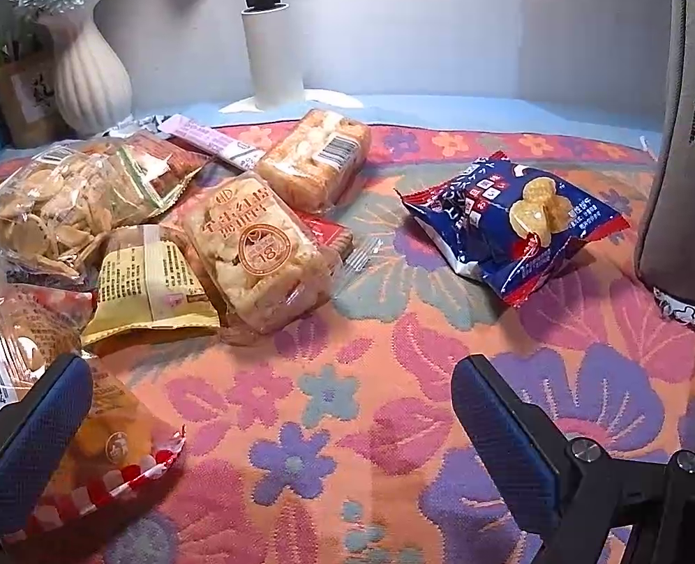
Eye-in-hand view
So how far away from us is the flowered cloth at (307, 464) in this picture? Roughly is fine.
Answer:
152 mm
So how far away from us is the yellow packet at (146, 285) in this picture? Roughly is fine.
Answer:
182 mm
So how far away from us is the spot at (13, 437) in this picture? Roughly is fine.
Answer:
63 mm
